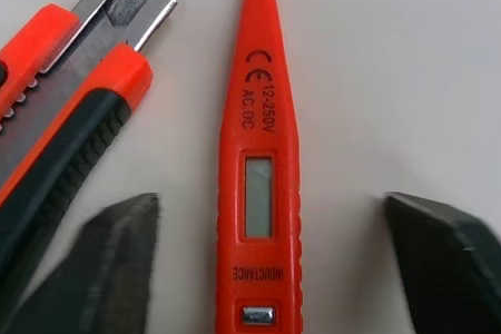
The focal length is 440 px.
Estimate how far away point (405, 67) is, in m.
0.114
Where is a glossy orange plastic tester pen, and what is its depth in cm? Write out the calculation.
Pixel: (257, 256)
Edge pixels: (218, 180), (300, 180)
Size in pixels = 300 - 218 = 82 px
Physical size ≈ 1.8 cm
Distance = focal length * physical size / size in pixels = 440 * 1.8 / 82 = 9.7 cm
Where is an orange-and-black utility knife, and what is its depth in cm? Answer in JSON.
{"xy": [7, 177], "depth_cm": 9.7}
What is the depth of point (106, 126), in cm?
10.2
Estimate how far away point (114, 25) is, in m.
0.112
